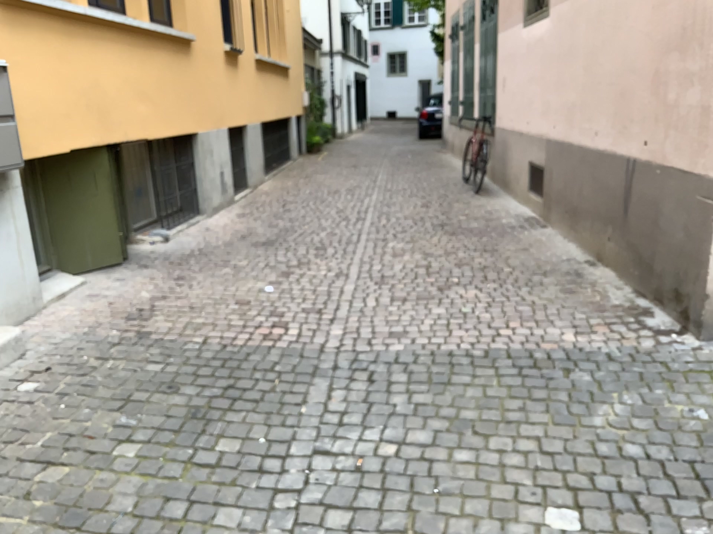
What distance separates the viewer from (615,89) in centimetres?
449

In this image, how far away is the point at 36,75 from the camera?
13.5 ft

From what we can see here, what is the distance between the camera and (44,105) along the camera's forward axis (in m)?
4.20

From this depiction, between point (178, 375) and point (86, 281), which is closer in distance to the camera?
point (178, 375)

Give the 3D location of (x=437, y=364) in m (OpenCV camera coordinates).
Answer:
(0.48, 0.54, 3.34)

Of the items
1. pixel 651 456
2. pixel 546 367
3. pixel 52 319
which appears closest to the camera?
pixel 651 456

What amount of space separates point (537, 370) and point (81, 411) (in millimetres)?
2314

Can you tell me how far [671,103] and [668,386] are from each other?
177 cm

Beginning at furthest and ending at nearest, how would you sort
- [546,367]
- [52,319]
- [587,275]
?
[587,275] > [52,319] > [546,367]

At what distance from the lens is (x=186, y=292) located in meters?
4.64

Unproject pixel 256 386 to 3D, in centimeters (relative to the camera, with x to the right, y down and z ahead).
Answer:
(-50, 63, 316)

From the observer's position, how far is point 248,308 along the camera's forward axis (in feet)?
14.1

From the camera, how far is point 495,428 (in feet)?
8.76

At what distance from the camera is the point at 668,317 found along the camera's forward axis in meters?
3.70

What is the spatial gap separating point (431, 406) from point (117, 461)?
143 centimetres

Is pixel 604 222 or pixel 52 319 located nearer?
pixel 52 319

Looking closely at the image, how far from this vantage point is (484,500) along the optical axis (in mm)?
2197

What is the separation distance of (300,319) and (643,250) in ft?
7.73

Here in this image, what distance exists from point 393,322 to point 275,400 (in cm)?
121

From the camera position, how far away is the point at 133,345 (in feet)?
11.9

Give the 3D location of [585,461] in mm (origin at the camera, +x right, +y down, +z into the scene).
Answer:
(936, 778, 2387)

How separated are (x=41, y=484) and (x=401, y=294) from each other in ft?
9.08
